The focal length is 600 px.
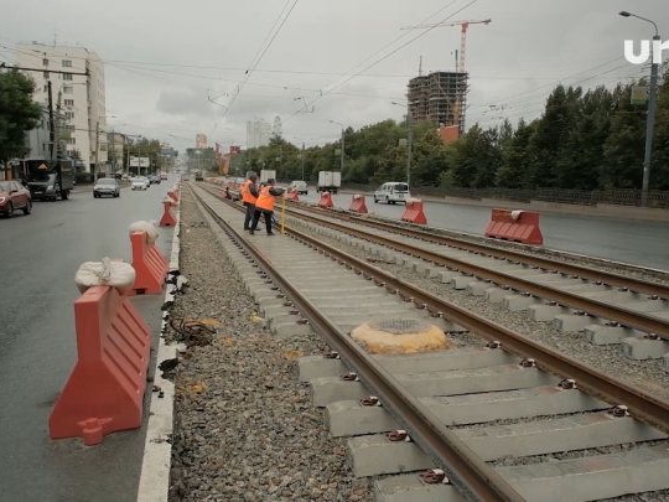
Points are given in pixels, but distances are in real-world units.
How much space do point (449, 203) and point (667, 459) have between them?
45.9 meters

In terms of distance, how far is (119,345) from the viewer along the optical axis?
15.1ft

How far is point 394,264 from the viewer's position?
1216cm

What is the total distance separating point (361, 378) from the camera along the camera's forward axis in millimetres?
4636

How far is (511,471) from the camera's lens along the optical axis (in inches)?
134

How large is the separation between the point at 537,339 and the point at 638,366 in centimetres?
110

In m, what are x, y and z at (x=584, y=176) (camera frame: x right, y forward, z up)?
(16.14, 37.86, 4.80)

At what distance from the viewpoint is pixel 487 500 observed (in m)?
2.84

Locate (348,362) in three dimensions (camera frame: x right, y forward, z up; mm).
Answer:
(123, 5043, -942)

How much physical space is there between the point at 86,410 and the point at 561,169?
3834 centimetres

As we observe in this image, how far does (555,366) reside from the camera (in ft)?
16.0

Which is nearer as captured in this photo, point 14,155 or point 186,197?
point 14,155

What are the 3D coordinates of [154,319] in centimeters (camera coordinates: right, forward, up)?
(-215, 724, -81)

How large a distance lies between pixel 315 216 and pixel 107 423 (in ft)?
72.8

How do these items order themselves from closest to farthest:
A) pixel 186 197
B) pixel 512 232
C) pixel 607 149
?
pixel 512 232 → pixel 607 149 → pixel 186 197

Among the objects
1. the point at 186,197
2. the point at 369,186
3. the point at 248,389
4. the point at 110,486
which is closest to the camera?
the point at 110,486

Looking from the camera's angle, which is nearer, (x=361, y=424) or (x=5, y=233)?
(x=361, y=424)

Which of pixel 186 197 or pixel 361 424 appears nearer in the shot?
pixel 361 424

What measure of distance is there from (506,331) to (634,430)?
6.41 ft

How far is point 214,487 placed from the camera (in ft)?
11.2

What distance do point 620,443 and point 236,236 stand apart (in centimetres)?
1390

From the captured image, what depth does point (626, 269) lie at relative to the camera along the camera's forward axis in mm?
11237

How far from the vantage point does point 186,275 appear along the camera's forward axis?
34.4ft
